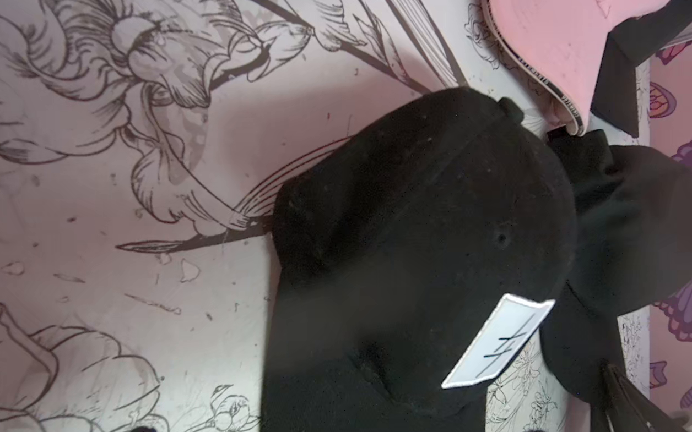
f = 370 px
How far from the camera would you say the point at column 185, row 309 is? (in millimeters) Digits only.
130
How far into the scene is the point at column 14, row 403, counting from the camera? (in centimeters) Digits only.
9.9
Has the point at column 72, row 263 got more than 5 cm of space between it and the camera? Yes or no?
yes
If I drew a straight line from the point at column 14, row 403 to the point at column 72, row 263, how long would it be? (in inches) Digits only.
1.5
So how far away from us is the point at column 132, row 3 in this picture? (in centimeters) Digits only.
12.7
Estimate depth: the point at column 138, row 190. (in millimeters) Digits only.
124
